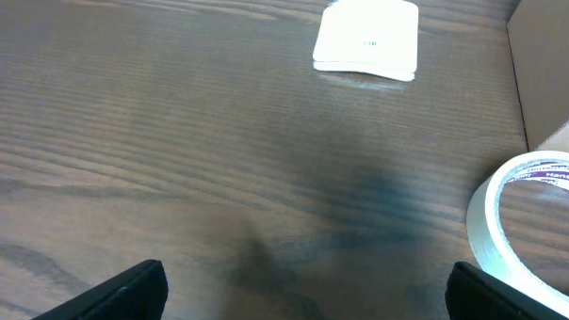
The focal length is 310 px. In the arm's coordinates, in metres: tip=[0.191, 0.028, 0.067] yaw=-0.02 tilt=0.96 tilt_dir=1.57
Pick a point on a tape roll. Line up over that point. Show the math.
Tape roll: at (563, 169)
Going straight down, the gripper lands at: (306, 303)
Gap right in the image ~ 0.152 m
Gap up in the image ~ 0.070 m
Image right, in the arm's axes = (cos(yaw), sin(yaw)) = (cos(-0.02), sin(-0.02)) = (1.000, -0.020)
Image up, in the arm's axes = (-sin(yaw), cos(yaw)) = (0.020, 1.000)
Move = gap right * image right + gap up * image up = 0.152 * (1.000, -0.020) + 0.070 * (0.020, 1.000) = (0.153, 0.067) m
Target = tip + move = (0.191, 0.028) + (0.153, 0.067) = (0.344, 0.095) m
Length of the move = sqrt(0.153**2 + 0.067**2) = 0.167 m
Lined up to begin with (within 0.02 m)? 0.167 >= 0.02, so no
